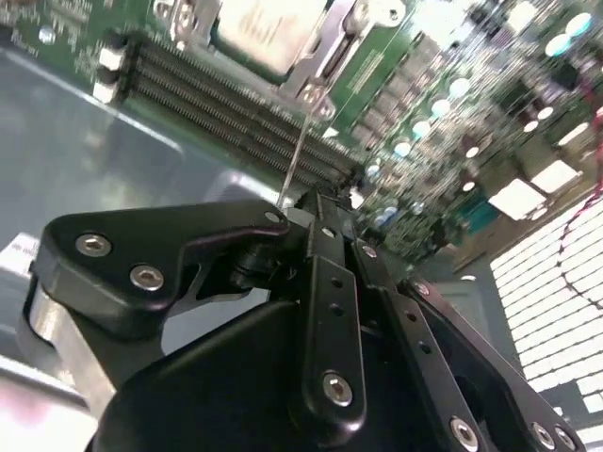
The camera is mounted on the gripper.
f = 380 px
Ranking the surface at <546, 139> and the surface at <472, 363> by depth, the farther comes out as the surface at <546, 139>.
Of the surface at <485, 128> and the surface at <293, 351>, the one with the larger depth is the surface at <485, 128>.
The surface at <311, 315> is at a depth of 3 in.
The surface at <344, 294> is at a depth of 3 in.
